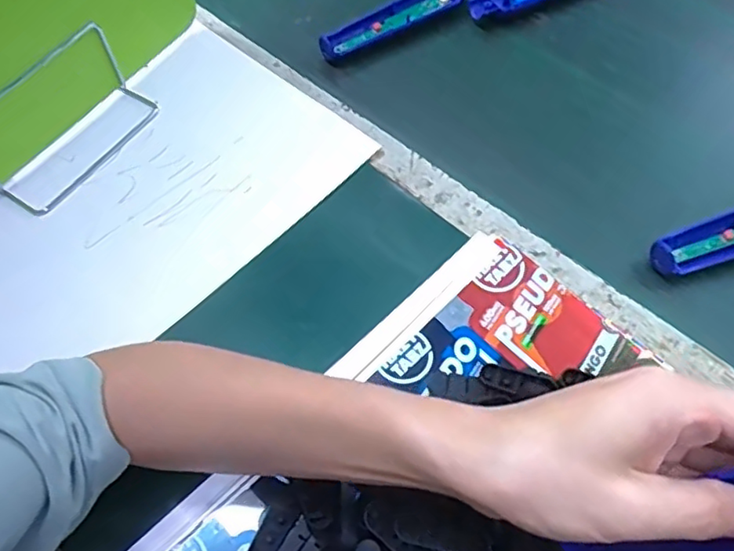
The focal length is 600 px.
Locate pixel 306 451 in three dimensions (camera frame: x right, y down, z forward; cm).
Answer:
(-2.9, 8.5, 28.9)

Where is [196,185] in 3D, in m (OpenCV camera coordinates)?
(-0.144, -0.076, 0.503)

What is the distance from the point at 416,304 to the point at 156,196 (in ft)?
0.778

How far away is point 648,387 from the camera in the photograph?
0.238 m

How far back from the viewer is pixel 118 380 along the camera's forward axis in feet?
1.070

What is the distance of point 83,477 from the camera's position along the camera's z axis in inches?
12.04

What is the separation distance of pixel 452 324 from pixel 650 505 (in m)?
0.210

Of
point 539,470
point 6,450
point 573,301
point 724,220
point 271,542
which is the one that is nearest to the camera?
point 539,470

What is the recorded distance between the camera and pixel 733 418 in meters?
0.232

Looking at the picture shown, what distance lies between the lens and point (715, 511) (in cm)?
23.3

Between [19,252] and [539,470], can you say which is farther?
[19,252]

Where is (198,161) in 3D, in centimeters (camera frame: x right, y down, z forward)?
(-14.6, -9.9, 51.6)

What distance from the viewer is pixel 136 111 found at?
0.536m

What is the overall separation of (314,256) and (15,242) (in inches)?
9.66

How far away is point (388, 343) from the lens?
1.398 feet

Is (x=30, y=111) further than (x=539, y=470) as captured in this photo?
Yes

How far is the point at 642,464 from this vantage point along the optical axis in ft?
0.772

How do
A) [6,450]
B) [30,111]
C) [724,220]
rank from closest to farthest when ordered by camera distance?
[6,450] → [724,220] → [30,111]

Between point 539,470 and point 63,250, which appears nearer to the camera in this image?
point 539,470

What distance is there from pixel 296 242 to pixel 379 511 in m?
0.217

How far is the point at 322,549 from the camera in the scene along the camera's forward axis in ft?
1.127

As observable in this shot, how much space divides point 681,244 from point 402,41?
31.9 cm

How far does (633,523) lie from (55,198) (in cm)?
47.6
